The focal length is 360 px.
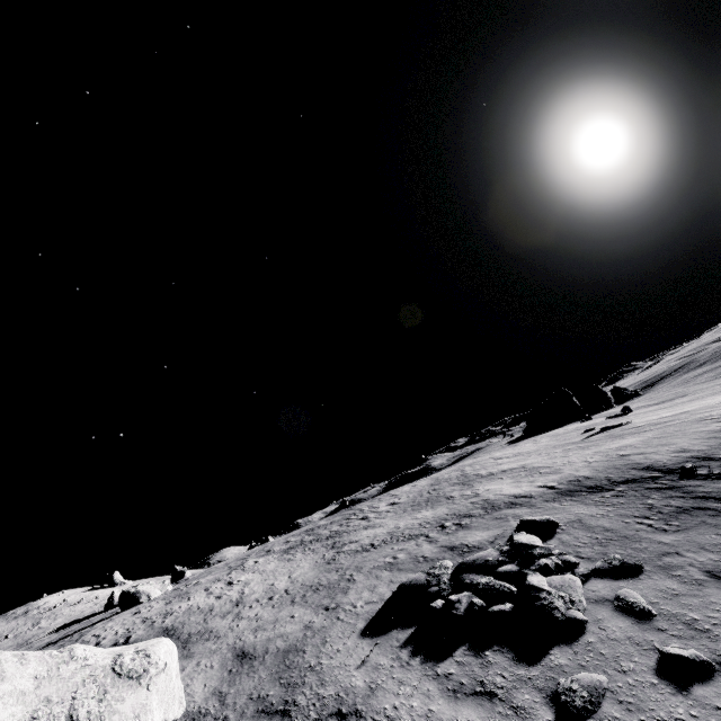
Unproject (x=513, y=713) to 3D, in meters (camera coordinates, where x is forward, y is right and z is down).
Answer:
(6.26, 2.65, 6.13)

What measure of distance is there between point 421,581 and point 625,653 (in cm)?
510

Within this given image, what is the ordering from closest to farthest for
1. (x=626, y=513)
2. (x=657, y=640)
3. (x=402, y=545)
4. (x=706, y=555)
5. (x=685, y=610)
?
(x=657, y=640) < (x=685, y=610) < (x=706, y=555) < (x=626, y=513) < (x=402, y=545)

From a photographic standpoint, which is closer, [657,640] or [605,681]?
[605,681]

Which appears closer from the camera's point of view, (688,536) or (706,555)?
(706,555)

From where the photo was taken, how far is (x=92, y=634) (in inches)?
662

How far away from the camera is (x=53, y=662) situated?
243 inches

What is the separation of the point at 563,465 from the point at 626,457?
3415 mm

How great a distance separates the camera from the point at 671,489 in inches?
529

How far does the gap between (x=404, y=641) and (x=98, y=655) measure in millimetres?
6503

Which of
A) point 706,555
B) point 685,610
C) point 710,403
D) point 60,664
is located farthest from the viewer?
point 710,403

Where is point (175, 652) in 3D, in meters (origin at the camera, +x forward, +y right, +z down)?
(8.23, -4.23, 6.68)

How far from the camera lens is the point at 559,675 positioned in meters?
6.77

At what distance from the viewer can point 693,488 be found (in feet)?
42.7

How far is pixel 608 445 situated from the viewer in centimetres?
2255

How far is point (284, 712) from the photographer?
7.55 meters

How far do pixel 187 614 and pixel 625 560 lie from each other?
1720cm

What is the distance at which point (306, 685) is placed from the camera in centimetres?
816

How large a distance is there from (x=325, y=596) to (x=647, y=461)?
15947 mm

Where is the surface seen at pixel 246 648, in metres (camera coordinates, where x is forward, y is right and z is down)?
(10.74, -3.41, 8.58)

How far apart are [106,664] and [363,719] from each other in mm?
4909

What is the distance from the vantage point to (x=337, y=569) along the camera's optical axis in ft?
51.8

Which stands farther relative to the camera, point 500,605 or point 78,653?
point 500,605
